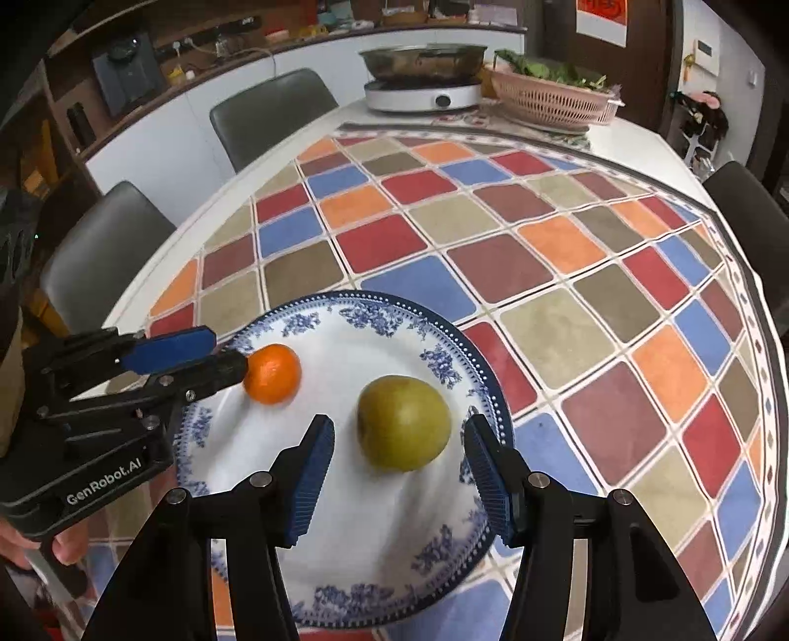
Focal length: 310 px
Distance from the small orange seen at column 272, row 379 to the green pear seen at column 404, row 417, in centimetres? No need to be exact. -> ~8 cm
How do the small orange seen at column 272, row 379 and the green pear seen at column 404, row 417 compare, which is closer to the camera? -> the green pear
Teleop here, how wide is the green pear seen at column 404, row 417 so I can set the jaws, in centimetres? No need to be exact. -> ~4 cm
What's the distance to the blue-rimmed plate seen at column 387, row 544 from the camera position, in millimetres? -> ~134 mm
